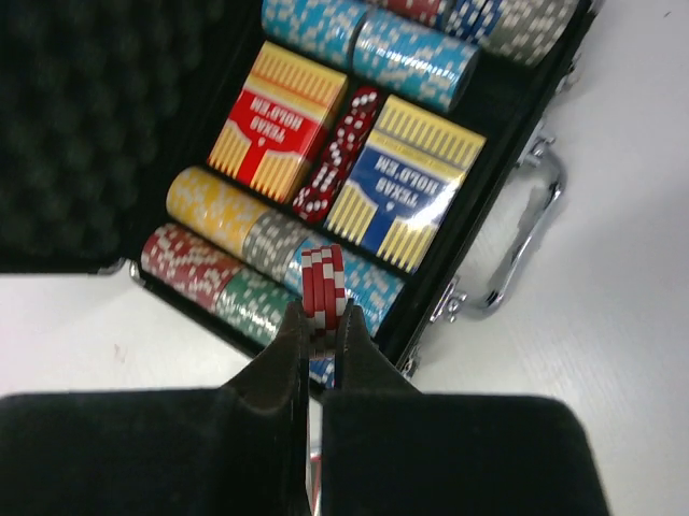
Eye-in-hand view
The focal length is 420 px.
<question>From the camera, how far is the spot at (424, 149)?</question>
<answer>25.7 cm</answer>
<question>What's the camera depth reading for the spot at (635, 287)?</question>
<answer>25.5 cm</answer>
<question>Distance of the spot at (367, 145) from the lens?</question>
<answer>26.4 cm</answer>
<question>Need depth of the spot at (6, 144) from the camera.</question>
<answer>20.9 cm</answer>
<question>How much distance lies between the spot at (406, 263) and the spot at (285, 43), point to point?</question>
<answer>17.1 cm</answer>
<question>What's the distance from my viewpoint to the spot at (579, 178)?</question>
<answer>26.4 cm</answer>
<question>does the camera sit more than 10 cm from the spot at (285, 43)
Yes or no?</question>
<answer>yes</answer>
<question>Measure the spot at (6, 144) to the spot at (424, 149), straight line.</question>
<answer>22.3 cm</answer>
